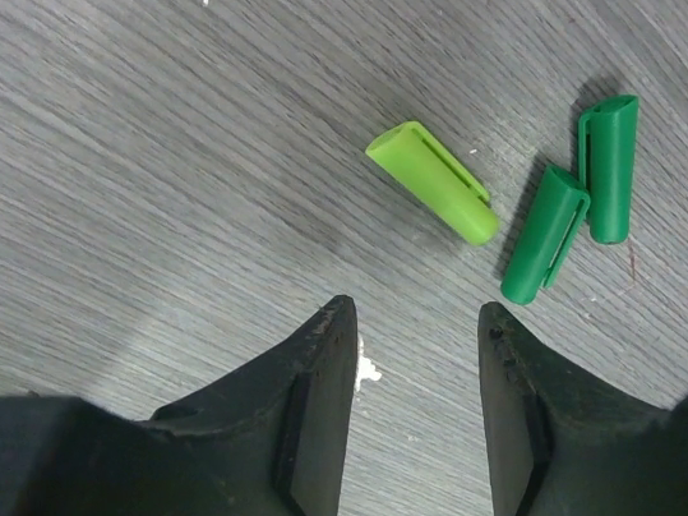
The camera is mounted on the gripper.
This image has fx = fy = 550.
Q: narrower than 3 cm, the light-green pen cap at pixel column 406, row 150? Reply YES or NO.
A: YES
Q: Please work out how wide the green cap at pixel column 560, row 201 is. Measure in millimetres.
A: About 14 mm across.
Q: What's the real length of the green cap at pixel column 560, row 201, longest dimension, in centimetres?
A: Roughly 4.1 cm.
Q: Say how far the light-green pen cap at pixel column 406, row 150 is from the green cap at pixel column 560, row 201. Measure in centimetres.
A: The distance is about 4.5 cm.
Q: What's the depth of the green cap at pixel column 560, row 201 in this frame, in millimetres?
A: 150 mm or so.
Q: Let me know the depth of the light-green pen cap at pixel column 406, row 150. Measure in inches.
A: About 5.4 in.
